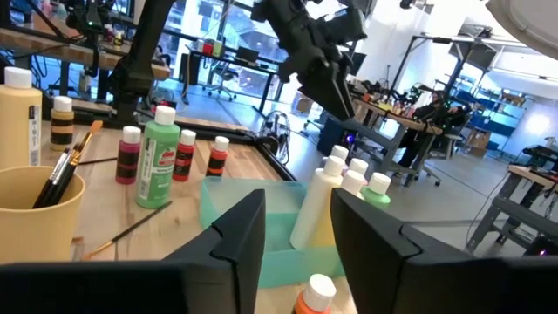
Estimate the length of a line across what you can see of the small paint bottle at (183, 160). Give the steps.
Real span ≈ 10.2 cm
Opposite edges: (179, 181), (189, 130)
Span in the image = √((189 − 179)² + (181 − 130)²) = 52 px
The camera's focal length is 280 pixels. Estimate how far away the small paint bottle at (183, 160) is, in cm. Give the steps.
Depth = focal length × real span ÷ span in the image = 280 × 10.2 ÷ 52 = 54.9 cm
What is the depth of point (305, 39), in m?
0.384
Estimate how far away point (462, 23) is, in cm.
450.8
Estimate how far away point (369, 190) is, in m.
0.412
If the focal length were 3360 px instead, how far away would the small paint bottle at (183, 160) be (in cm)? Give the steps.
Depth = focal length × real span ÷ span in the image = 3360 × 10.2 ÷ 52 = 659.1 cm
